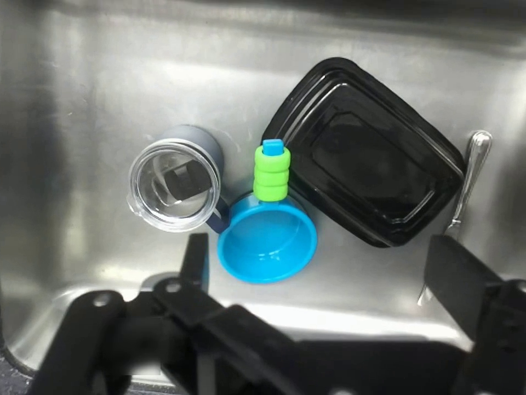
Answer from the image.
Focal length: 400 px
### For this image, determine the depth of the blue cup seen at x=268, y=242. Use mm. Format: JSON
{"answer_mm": 517}

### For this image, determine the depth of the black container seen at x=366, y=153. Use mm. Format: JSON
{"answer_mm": 431}

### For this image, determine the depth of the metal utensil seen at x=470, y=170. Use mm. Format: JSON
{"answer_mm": 459}

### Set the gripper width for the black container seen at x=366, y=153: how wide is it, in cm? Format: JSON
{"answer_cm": 14.5}

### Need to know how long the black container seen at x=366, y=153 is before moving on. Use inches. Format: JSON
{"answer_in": 8.5}

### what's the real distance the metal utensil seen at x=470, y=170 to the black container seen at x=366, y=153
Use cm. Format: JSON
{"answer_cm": 13.1}

